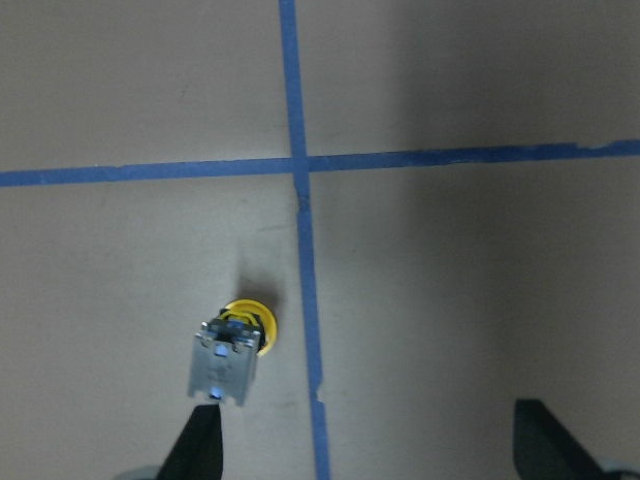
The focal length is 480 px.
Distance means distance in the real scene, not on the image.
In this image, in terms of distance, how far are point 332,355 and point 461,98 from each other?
163 millimetres

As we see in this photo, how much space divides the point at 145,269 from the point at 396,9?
0.658 ft

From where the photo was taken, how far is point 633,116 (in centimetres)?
25.7

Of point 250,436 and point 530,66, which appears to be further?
point 250,436

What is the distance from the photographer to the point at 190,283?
0.279 metres

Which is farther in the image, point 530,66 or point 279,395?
point 279,395

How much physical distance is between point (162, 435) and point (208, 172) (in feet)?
0.528

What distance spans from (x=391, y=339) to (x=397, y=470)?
82 mm

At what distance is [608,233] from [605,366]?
7.9 centimetres

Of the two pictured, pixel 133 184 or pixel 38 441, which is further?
pixel 38 441

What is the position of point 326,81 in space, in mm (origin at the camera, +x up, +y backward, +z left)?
(86, -258, -4)

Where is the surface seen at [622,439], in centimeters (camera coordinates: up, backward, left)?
(-11.9, -28.1, -18.1)

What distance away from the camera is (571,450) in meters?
0.113

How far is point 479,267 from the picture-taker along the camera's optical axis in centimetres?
27.6

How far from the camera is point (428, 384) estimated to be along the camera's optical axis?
0.923 ft

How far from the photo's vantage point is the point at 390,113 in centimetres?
26.1

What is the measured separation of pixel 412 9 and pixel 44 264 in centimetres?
25.1

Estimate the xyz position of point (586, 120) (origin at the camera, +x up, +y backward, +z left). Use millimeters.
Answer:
(66, -260, -146)

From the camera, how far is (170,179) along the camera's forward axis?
0.270 meters

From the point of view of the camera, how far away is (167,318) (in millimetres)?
282

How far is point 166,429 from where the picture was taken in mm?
291
